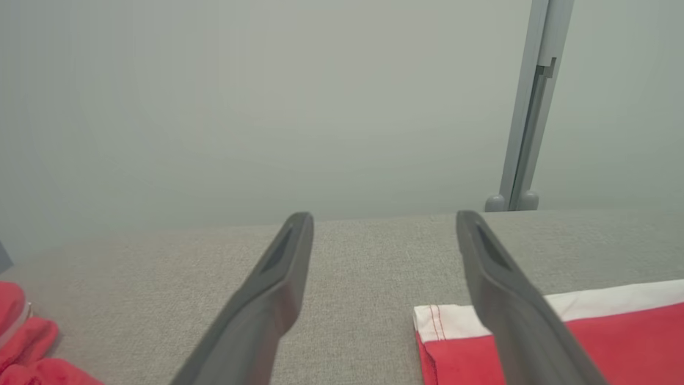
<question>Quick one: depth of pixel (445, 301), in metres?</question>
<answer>0.269</answer>
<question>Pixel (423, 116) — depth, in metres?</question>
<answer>0.621</answer>
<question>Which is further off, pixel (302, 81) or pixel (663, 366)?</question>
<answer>pixel (302, 81)</answer>
